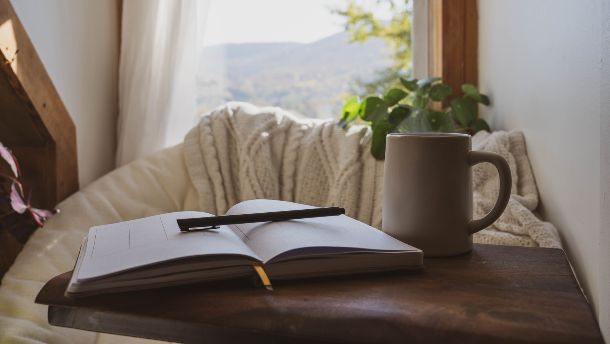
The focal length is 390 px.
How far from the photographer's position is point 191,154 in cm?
129

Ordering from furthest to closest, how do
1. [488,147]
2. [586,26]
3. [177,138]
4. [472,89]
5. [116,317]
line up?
[177,138] → [472,89] → [488,147] → [586,26] → [116,317]

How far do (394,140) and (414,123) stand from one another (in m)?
0.75

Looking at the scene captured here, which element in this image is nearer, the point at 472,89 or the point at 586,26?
the point at 586,26

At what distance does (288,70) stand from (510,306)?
1643mm

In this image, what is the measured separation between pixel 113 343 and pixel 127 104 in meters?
0.94

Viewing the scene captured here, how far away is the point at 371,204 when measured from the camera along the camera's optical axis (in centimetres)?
120

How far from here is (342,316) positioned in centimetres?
32

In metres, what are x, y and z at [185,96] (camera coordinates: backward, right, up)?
(-1.57, -0.48, 0.30)

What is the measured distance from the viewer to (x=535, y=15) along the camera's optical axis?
80 centimetres

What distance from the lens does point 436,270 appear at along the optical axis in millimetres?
439

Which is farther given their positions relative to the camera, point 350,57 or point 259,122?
point 350,57

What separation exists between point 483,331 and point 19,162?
142 centimetres

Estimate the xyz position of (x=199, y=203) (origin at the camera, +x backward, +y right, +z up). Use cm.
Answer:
(-125, -34, -10)

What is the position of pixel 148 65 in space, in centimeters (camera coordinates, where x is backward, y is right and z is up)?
(-151, -61, 41)

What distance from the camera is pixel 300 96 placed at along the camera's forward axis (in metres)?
1.85

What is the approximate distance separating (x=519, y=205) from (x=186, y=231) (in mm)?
641

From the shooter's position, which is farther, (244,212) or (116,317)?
(244,212)

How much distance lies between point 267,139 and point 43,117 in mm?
663

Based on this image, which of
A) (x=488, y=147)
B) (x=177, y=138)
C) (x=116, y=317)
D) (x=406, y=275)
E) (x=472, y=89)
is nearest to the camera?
(x=116, y=317)

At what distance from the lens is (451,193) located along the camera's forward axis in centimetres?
47

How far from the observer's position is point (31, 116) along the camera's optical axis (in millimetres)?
1138

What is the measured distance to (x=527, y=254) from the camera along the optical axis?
49 centimetres
